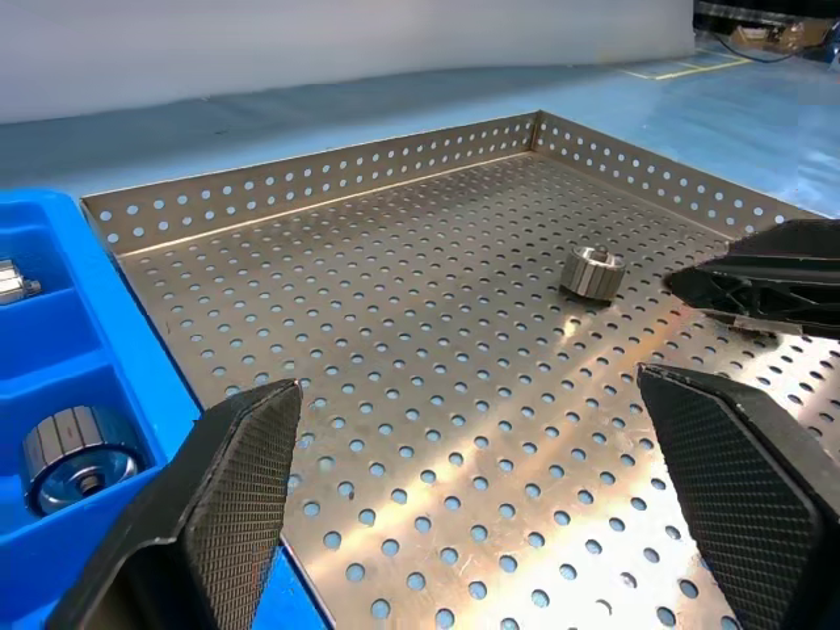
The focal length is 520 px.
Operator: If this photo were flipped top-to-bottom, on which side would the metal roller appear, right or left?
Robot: right
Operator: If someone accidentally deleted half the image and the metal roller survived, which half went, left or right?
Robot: left
